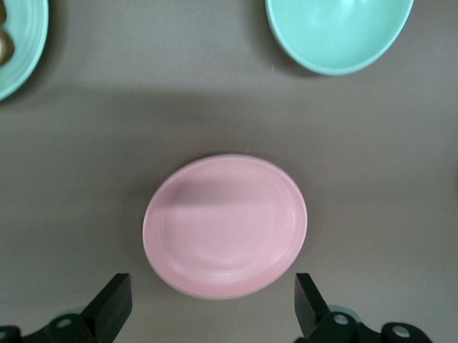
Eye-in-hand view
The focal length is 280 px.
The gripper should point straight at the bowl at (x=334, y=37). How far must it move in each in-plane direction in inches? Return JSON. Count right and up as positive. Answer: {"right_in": 4.5, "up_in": 7.5}
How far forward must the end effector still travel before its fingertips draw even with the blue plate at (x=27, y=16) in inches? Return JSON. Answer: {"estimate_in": 3.5}
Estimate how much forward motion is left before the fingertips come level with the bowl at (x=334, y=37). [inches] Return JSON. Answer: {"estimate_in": 5.2}
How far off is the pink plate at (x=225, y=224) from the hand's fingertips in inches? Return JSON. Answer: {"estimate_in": 7.4}
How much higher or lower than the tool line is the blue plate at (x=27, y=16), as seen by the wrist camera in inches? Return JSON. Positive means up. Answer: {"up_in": 7.5}
